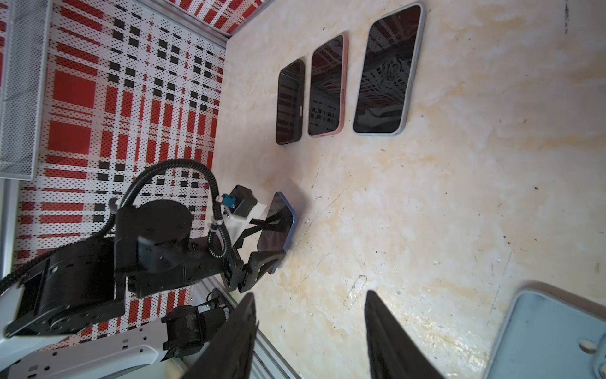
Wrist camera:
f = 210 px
<question>What's the approach distance from the fingertips to the blue-grey phone case at pixel 551,335?
A) 19 mm B) 128 mm C) 68 mm D) 36 mm</question>
<answer>D</answer>
<question>In the wrist cam, what up/down offset separates the end effector's pointing axis from the blue-grey phone case at pixel 551,335?
A) down: 87 mm B) up: 87 mm</question>
<answer>A</answer>
<question>Does aligning the hand with the blue-grey phone case at pixel 551,335 involve moving right?
A) No B) Yes</question>
<answer>B</answer>
